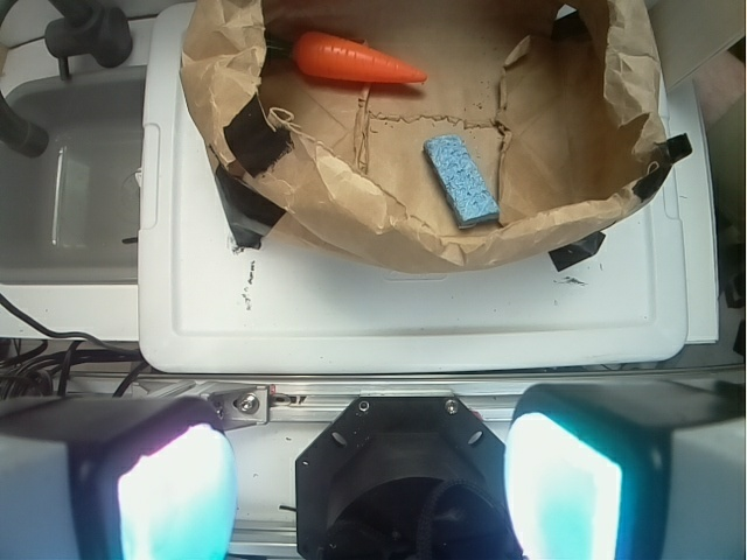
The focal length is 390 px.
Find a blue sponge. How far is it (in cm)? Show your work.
Location: (473, 203)
Endpoints: (443, 136), (481, 222)
Size in pixels = sqrt((481 - 443)^2 + (222 - 136)^2) = 94 px
True size: about 6.9 cm
Distance = focal length * true size / size in pixels = 390 * 6.9 / 94 = 28.6 cm
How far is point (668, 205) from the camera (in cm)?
28.1
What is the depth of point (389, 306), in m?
0.284
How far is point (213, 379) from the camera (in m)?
0.288
